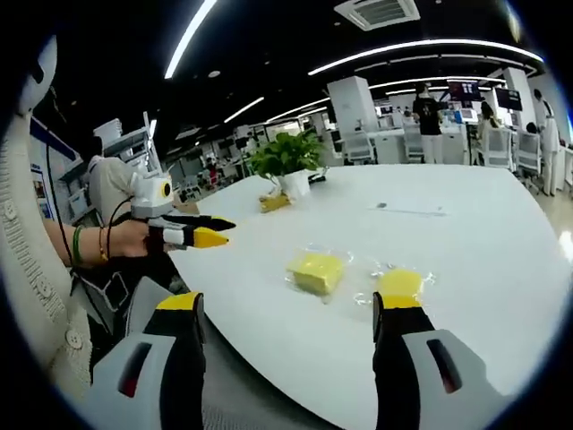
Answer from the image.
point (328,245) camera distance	50 centimetres.
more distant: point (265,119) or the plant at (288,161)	Point (265,119).
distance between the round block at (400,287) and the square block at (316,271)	17 centimetres.
